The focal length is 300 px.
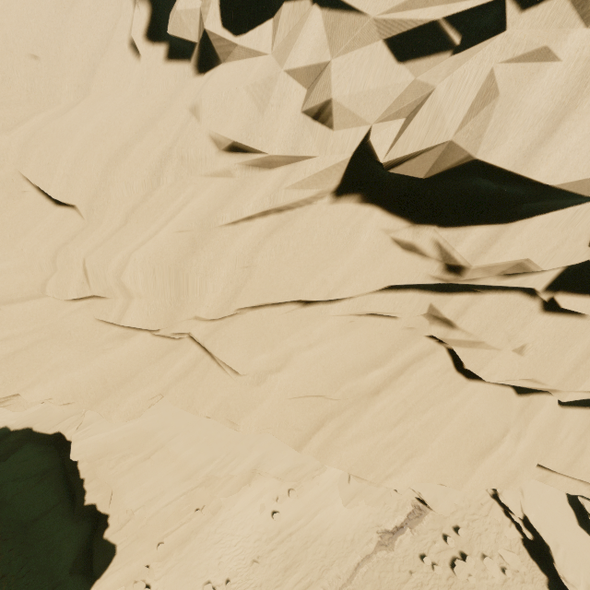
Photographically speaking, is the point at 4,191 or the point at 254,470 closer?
the point at 4,191

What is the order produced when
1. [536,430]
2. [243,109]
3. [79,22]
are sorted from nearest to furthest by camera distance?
[243,109], [79,22], [536,430]

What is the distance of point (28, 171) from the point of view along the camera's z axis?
270 inches

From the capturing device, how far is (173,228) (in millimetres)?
5730

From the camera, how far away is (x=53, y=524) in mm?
17469

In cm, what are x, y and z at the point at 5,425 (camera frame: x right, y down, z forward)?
(-2021, 912, 2062)

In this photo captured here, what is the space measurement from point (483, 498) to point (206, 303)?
73.8 feet

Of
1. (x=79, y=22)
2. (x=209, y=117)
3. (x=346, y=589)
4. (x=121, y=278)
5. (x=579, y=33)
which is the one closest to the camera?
(x=579, y=33)

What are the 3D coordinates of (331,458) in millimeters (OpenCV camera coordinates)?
(859, 3861, 6961)

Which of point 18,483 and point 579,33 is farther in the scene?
point 18,483

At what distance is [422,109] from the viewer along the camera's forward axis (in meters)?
4.10

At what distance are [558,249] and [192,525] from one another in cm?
2257

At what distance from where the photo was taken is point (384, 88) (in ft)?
14.0

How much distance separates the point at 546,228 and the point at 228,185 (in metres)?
5.78

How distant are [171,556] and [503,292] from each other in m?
22.1

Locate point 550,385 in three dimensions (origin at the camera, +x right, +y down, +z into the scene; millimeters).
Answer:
(6263, 2223, 7223)

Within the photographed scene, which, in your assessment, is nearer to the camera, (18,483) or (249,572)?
(249,572)

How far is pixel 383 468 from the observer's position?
7.13 m

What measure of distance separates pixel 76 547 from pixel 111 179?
21574 millimetres

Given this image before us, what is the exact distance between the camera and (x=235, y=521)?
1825 centimetres

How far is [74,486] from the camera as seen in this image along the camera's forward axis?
59.8 ft

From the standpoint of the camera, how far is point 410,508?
18.7 metres

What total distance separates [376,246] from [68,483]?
23991mm
